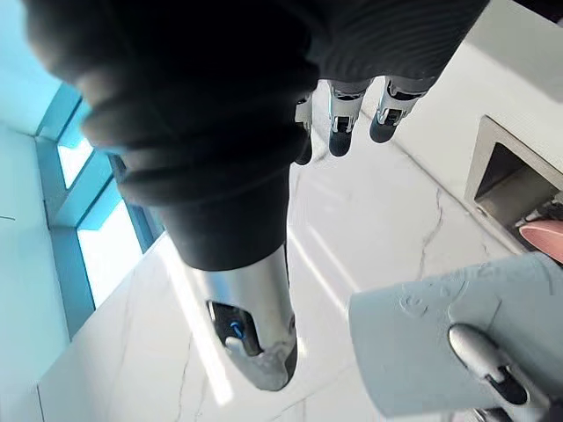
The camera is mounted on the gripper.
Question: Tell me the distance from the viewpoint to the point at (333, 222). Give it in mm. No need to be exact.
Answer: 608

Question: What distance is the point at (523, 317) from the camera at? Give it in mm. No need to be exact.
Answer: 86

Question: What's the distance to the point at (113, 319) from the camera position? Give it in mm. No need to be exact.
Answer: 807

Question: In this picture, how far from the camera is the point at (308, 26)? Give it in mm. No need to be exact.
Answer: 51

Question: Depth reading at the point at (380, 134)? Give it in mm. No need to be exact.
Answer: 183

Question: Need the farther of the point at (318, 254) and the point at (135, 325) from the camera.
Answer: point at (135, 325)

